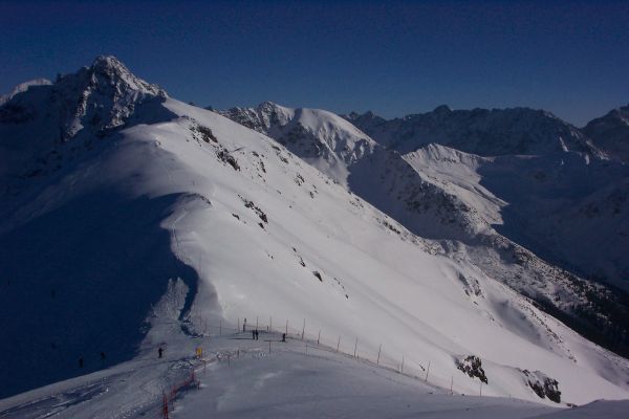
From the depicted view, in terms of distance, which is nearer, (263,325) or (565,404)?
(263,325)

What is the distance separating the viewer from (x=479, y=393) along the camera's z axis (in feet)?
134

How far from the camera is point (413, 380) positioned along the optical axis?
2525 centimetres

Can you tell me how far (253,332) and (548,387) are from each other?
174ft

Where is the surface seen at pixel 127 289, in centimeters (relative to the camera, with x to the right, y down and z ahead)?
(-1187, 509, 2797)

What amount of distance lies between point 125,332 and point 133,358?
3.74 metres

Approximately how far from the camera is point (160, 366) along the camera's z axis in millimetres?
18641

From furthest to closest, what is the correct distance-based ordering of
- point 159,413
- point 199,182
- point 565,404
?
1. point 565,404
2. point 199,182
3. point 159,413

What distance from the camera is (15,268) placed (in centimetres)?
3672

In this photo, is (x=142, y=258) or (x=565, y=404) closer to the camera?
(x=142, y=258)

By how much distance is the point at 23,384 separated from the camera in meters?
22.0

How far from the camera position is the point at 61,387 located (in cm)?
1830

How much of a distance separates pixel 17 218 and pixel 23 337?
3288cm

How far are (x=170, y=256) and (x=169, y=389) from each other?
1484 cm

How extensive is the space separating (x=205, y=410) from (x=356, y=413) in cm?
498

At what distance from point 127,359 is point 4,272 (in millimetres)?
23362

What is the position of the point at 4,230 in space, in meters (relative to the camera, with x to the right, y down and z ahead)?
(-34.65, 2.40, 49.31)

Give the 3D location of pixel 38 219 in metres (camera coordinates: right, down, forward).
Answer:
(-30.47, 1.10, 48.62)

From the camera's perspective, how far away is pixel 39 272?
34.4m

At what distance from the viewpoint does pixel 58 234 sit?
137ft

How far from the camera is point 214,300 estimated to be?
87.1 ft

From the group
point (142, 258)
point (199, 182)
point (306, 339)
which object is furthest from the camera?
point (199, 182)

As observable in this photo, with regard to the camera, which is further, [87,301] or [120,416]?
[87,301]
